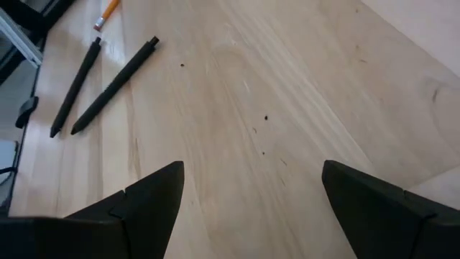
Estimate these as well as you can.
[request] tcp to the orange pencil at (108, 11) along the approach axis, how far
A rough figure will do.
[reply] 28 cm.
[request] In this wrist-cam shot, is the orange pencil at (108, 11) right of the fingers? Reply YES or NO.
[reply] NO.
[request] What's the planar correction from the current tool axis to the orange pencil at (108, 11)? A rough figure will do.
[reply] Left by 19 cm, then up by 10 cm.
